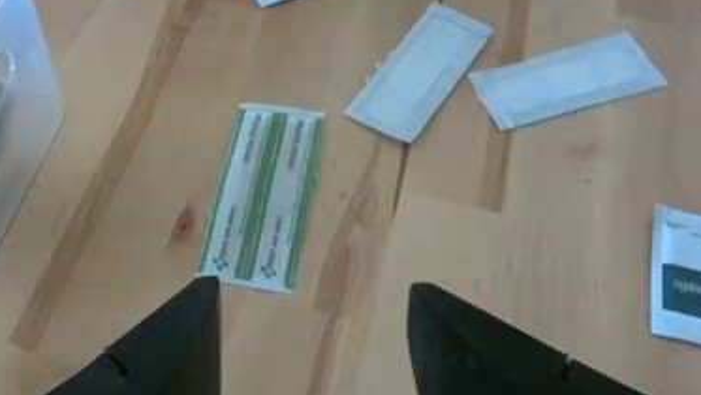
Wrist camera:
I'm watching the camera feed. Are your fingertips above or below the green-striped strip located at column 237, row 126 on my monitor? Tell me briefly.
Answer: In the photo, the fingertips are below the green-striped strip located at column 237, row 126.
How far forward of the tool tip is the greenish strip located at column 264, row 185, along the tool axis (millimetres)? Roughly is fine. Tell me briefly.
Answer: It's 155 mm.
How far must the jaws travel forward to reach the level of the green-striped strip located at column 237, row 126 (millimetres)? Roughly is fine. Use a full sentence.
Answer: The green-striped strip located at column 237, row 126 is 179 mm ahead.
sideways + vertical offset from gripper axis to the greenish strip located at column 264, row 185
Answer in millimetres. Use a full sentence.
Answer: It's 12 mm to the left and 29 mm down in the gripper's frame.
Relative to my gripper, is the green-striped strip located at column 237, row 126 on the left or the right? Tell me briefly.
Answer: Left for the green-striped strip located at column 237, row 126.
